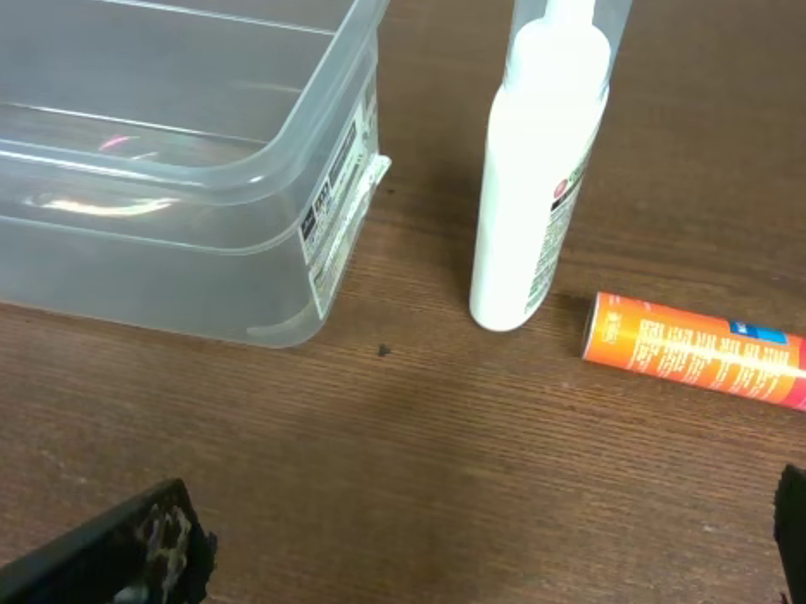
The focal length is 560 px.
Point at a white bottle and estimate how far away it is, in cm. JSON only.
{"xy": [554, 92], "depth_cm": 14.9}
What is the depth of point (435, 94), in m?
0.32
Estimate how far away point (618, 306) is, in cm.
20.9
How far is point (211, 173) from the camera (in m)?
0.14
